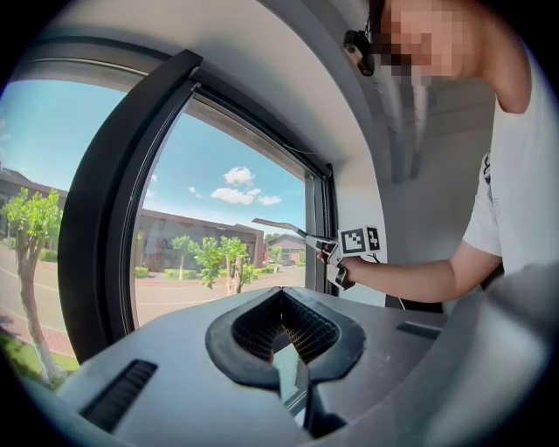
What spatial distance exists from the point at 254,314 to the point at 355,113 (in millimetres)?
766

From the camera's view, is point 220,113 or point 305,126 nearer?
point 220,113

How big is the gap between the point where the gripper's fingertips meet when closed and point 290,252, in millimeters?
549

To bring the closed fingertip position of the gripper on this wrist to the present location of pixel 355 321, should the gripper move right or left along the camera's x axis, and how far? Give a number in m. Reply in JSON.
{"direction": "right", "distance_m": 0.030}

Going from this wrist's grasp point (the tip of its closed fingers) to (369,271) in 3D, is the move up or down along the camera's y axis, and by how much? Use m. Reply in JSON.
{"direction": "down", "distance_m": 0.066}

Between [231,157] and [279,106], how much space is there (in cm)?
31.5

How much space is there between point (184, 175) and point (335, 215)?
756 millimetres

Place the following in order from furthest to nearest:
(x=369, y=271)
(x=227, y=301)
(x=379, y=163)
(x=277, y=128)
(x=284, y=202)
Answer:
(x=379, y=163)
(x=284, y=202)
(x=277, y=128)
(x=369, y=271)
(x=227, y=301)

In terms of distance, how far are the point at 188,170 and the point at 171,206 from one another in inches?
4.63

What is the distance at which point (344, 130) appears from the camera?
1.828 ft

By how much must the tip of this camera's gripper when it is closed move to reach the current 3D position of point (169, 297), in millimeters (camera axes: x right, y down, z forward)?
(-300, 143, 146)

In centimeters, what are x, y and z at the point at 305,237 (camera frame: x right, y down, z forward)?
(7.5, 4.7, 41.6)

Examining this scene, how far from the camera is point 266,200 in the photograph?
55.9cm

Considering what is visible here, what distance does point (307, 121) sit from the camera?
1.753 ft

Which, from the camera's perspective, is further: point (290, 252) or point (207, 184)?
point (290, 252)

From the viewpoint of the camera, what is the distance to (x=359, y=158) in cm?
71.0

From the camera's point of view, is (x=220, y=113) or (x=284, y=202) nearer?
(x=220, y=113)

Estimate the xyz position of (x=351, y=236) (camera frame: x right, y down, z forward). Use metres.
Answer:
(0.155, 0.031, 0.273)

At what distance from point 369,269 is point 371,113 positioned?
3.126ft

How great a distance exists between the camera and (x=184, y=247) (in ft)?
1.01

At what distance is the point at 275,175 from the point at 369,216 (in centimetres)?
53.8

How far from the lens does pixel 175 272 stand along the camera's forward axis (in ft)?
0.92

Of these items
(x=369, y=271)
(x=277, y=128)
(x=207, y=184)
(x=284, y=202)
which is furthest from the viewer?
(x=284, y=202)

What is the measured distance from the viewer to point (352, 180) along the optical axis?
2.392 feet

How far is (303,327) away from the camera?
0.246 ft

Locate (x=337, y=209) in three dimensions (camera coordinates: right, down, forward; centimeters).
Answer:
(34.1, -7.6, 76.9)

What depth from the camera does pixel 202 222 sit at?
13.91 inches
